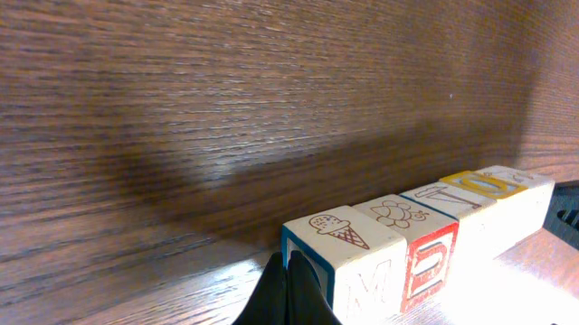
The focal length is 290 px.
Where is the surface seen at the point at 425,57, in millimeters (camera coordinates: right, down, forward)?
(59, -46, 127)

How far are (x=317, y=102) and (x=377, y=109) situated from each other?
0.104 ft

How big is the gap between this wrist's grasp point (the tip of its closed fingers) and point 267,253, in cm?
1.2

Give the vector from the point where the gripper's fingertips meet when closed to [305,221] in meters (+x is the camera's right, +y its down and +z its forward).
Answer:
(0.006, -0.013, 0.010)

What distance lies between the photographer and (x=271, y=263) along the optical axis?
83mm

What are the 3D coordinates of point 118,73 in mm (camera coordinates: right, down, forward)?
(-39, -20, 66)

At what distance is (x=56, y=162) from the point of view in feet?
0.210

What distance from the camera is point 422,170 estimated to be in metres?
0.148

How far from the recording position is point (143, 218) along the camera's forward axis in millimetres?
78

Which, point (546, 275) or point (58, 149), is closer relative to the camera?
point (58, 149)

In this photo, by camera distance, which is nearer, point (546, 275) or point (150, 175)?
point (150, 175)

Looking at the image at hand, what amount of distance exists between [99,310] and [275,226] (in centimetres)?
5.5

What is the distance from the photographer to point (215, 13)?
75mm

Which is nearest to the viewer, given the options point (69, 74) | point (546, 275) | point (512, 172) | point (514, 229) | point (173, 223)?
point (69, 74)

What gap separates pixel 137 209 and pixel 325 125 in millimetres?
65

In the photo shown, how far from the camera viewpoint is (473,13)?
13.9 centimetres

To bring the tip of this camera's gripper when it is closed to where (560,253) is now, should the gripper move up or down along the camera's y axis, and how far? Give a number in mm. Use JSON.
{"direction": "down", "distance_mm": 89}

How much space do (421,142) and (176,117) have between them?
0.113 meters

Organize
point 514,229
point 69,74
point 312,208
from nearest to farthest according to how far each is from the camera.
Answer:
point 69,74
point 312,208
point 514,229

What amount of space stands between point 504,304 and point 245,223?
13.42 inches

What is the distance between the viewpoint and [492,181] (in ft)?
0.493

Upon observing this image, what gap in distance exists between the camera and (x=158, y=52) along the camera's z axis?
7.0cm

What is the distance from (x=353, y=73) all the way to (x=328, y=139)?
25mm

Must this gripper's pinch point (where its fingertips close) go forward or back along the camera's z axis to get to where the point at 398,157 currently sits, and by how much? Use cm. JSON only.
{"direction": "forward", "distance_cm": 3.8}

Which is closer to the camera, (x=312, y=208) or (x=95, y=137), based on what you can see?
(x=95, y=137)

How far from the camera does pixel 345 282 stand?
0.083 meters

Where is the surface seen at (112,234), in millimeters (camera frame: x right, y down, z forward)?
(-45, 18, 74)
